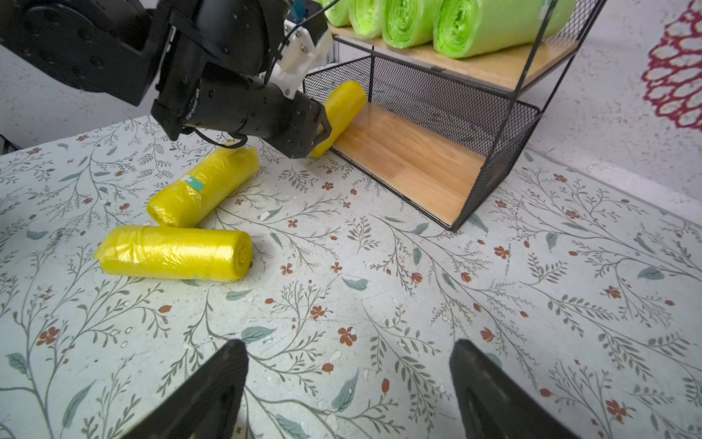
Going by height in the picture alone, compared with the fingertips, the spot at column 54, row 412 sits lower.
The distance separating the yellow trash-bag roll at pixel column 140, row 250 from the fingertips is 24.3 cm.
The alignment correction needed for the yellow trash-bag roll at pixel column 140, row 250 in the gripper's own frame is 20.0 cm left and 4.5 cm down.
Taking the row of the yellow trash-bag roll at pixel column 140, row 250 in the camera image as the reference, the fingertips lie below it.
